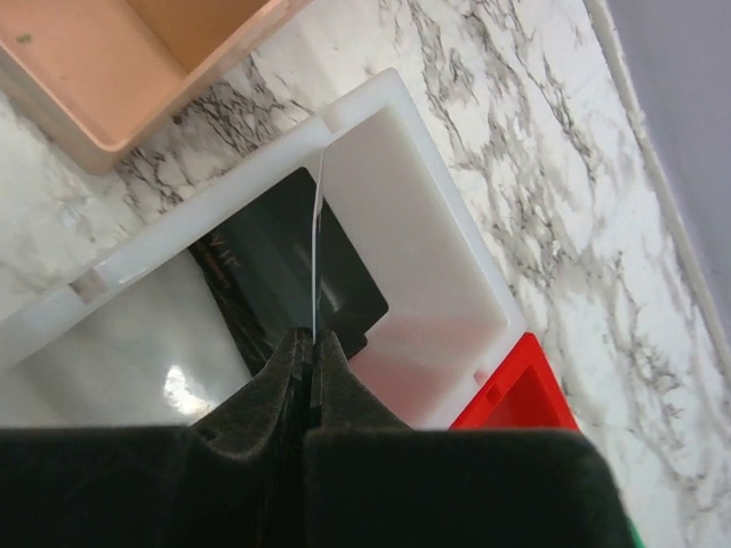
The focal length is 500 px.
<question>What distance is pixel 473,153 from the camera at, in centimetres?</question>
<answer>31.1 cm</answer>
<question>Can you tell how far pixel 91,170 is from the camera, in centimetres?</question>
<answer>18.2 cm</answer>
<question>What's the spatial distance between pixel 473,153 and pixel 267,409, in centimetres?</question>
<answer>26.1 cm</answer>
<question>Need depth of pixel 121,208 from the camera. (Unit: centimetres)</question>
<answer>19.4 cm</answer>
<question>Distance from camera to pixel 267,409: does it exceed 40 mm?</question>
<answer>yes</answer>
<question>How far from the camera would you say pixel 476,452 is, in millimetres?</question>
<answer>32 mm</answer>
